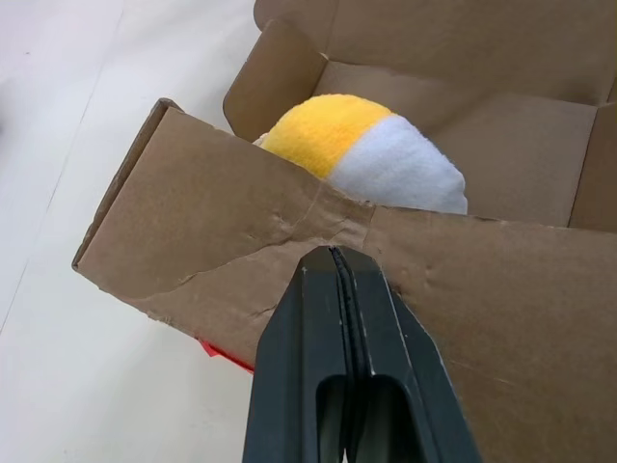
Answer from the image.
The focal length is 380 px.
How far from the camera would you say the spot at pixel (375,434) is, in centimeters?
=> 6.0 centimeters
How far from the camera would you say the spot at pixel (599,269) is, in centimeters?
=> 8.6 centimeters
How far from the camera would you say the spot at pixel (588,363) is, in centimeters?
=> 8.0 centimeters
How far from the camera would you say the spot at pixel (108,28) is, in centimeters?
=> 30.5 centimeters
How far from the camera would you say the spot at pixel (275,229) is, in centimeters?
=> 11.3 centimeters
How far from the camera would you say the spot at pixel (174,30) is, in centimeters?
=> 27.9 centimeters
